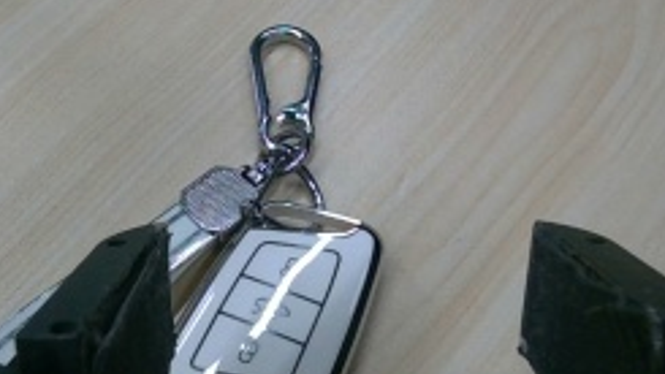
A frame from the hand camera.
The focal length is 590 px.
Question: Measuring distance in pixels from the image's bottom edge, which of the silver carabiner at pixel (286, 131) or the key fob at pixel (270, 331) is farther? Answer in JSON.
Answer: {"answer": "the silver carabiner"}

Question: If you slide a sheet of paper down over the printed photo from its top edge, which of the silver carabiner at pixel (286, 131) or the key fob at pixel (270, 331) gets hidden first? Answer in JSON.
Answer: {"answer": "the silver carabiner"}

